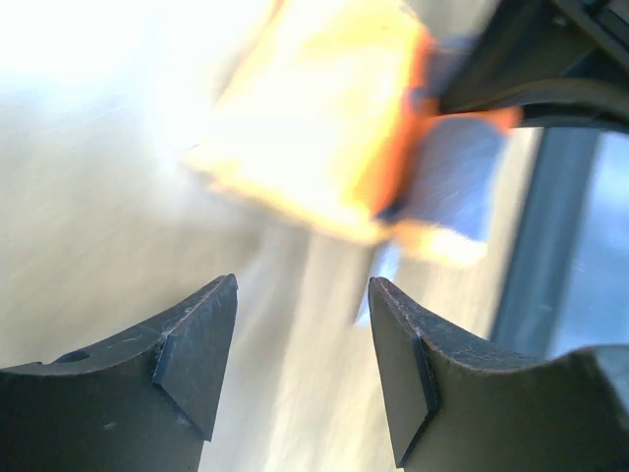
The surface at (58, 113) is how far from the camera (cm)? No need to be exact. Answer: 14 centimeters
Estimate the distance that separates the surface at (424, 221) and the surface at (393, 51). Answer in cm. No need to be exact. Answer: 10 centimeters
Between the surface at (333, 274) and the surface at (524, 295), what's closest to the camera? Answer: the surface at (333, 274)
